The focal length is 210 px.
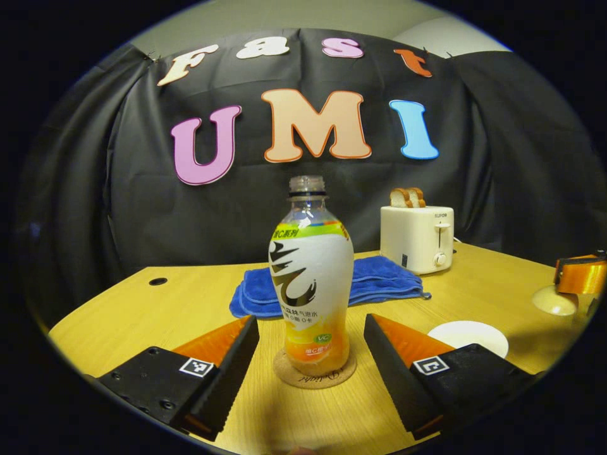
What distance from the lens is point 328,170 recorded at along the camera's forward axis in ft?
1.99

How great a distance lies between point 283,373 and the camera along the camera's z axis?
0.15m

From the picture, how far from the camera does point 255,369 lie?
6.44 inches

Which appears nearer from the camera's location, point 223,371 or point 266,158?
point 223,371

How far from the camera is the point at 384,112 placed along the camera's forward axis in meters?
0.61

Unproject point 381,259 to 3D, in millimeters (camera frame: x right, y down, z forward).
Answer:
(178, 82, 431)

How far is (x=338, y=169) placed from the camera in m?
0.61

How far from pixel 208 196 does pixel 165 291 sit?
0.35 m

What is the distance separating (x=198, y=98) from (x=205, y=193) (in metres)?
0.43

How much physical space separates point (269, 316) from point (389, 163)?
64.6 cm

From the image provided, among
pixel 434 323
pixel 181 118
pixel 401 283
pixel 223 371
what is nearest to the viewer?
pixel 223 371

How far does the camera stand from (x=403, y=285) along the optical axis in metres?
0.31

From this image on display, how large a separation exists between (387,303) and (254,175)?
0.52 metres

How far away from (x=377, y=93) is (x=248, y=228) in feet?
2.50

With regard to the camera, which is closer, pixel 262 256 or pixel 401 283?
pixel 401 283

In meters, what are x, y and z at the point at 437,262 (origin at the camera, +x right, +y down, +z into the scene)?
(0.278, 0.082, 0.348)

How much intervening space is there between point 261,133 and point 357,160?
1.071ft

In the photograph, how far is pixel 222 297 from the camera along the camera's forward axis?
13.81 inches

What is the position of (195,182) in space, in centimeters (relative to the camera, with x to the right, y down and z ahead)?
(-35.1, -16.4, 57.5)

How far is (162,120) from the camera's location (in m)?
0.52

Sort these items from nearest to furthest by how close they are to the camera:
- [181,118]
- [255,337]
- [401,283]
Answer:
[255,337] < [401,283] < [181,118]

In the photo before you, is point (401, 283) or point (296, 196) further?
point (401, 283)

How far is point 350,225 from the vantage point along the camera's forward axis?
64.0cm
